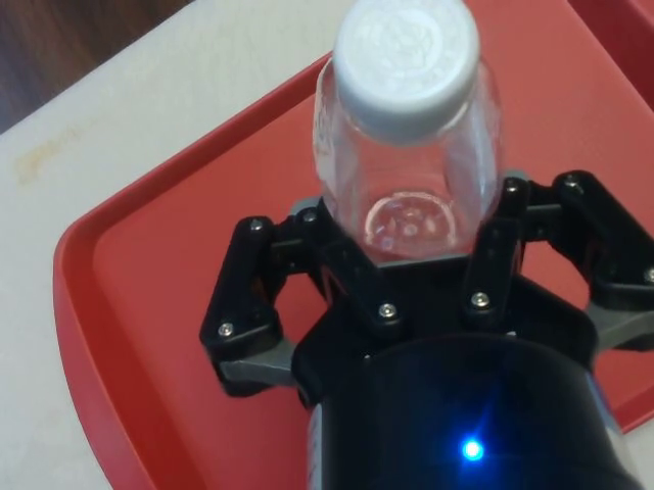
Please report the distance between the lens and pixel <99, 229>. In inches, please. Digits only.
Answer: 15.0
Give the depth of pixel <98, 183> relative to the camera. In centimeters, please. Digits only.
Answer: 39.2
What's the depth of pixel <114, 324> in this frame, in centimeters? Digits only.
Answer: 37.1
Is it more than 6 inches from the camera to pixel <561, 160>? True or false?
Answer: True.
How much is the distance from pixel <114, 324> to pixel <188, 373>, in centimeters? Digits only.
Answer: 5.3
